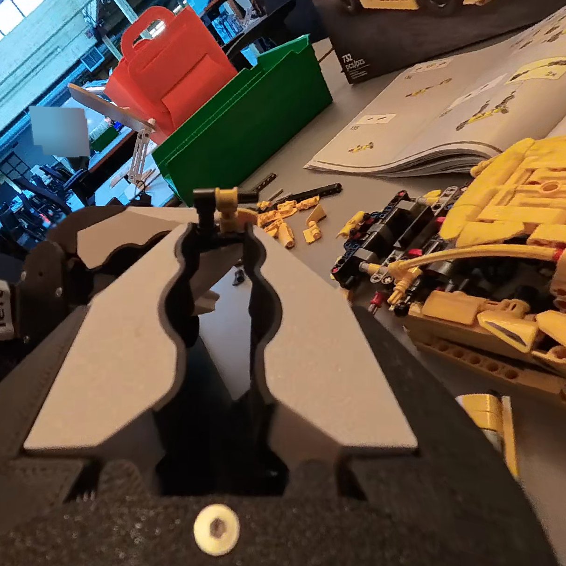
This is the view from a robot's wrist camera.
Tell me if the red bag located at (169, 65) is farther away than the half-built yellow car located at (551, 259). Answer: Yep
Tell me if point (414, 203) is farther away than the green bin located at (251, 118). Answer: Nope
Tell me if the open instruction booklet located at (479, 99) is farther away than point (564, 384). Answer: Yep
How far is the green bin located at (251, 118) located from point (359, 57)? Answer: 17.3 centimeters
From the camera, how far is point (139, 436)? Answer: 6.5 centimeters
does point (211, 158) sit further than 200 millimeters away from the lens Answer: Yep
